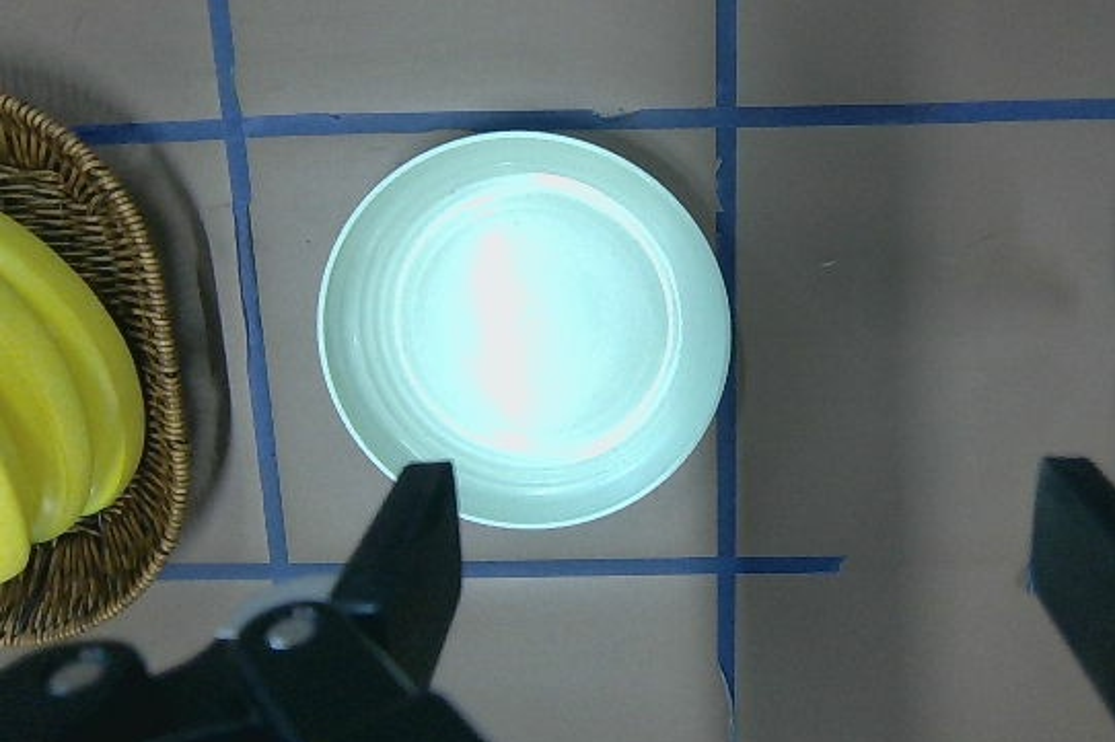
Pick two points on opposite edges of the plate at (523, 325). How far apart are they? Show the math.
Actual size: about 19.9 cm
Edge pixels: (344, 229), (706, 425)
Size in the image = sqrt((706 - 344)^2 + (425 - 229)^2) = 412 px
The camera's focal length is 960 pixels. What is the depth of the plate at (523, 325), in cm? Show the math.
Depth = focal length * actual size / size in the image = 960 * 19.9 / 412 = 46.4 cm
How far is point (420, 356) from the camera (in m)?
0.48
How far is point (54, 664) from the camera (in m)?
0.09
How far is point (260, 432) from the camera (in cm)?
50.0
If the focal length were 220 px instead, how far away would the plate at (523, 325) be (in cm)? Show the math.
Depth = focal length * actual size / size in the image = 220 * 19.9 / 412 = 10.6 cm
